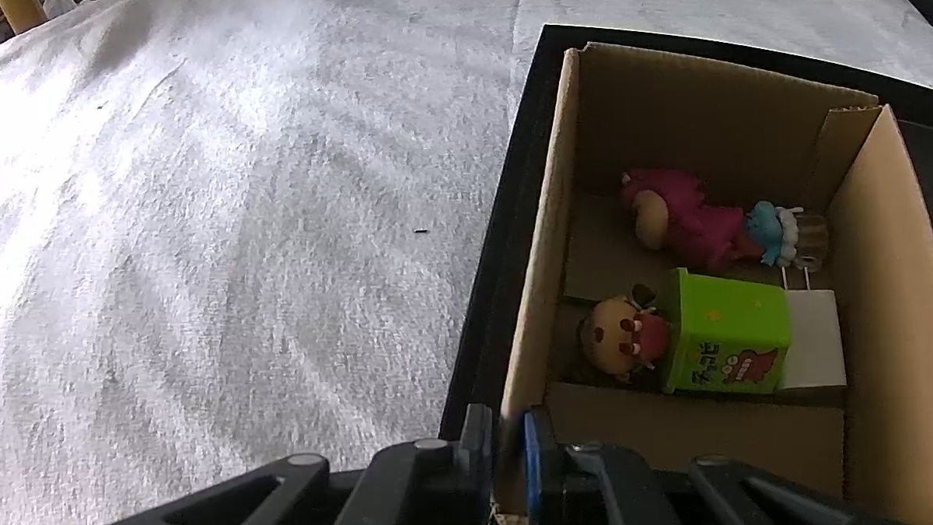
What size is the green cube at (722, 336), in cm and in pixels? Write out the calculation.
True span ~ 4.1 cm
Edges: (722, 392), (724, 278)
Span in pixels = sqrt((724 - 722)**2 + (392 - 278)**2) = 114 px
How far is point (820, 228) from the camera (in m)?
0.237
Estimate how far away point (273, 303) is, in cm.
26.0
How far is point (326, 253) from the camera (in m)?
0.275
